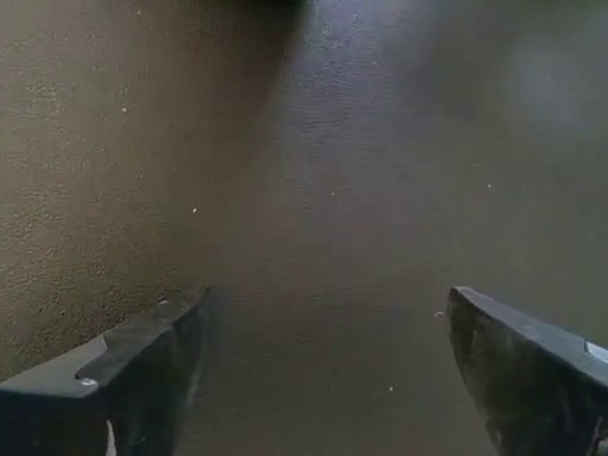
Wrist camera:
Which sits further from the lens, point (x=375, y=270) or point (x=565, y=345)?

point (x=375, y=270)

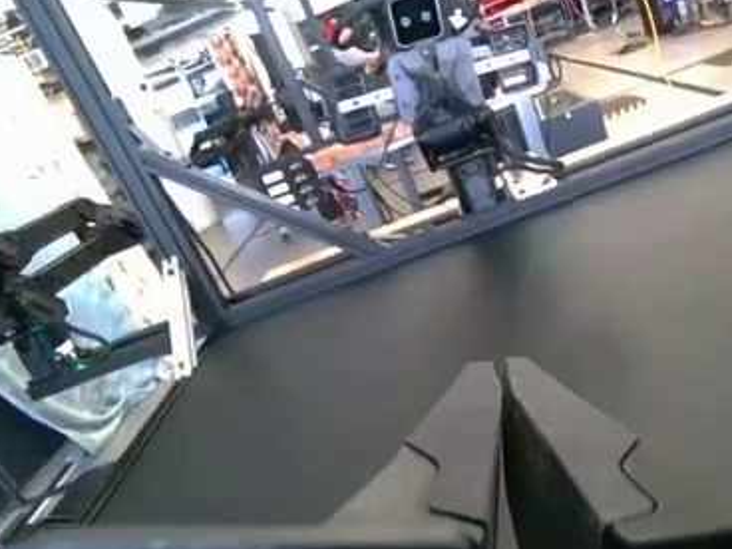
Which sits further from the lens, point (x=709, y=28) or point (x=86, y=80)?

point (x=709, y=28)

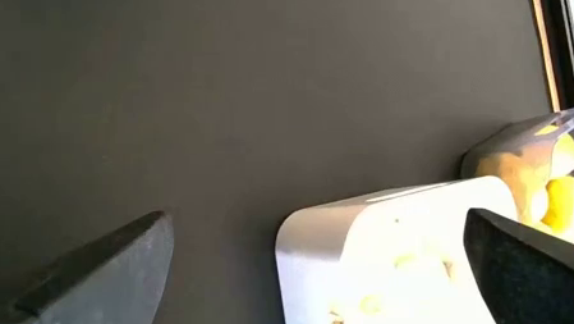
Which sits further from the lens, point (x=460, y=27) or point (x=19, y=94)?

point (x=460, y=27)

